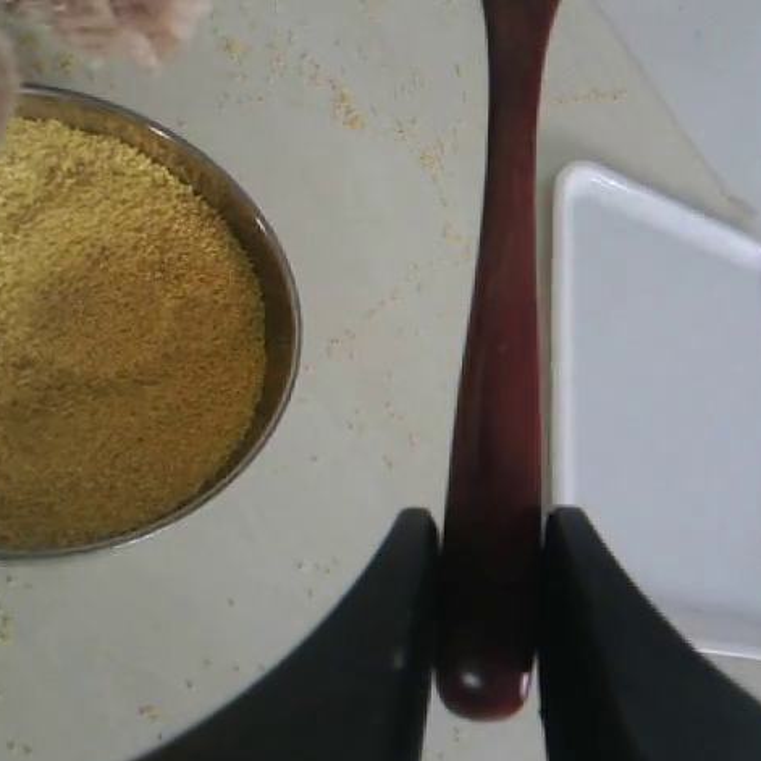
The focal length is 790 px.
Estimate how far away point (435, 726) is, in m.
0.309
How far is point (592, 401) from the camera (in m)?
0.415
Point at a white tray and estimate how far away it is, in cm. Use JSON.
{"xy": [685, 451], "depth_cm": 44.1}
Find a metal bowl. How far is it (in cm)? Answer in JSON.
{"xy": [89, 113], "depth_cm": 25.0}
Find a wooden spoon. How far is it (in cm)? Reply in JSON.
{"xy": [491, 517], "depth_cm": 10.4}
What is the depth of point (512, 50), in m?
0.130
